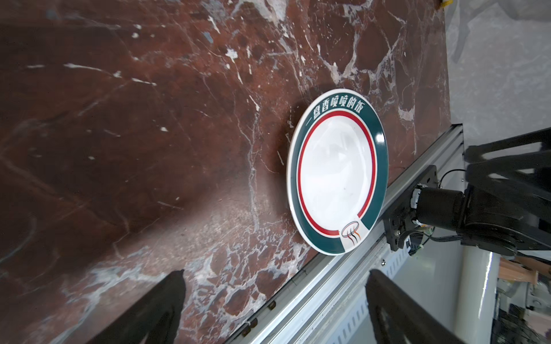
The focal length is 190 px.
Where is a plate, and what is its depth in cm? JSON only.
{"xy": [337, 161], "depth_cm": 24.4}
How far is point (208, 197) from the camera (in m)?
0.161
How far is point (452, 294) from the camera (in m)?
0.533
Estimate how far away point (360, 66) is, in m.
0.264
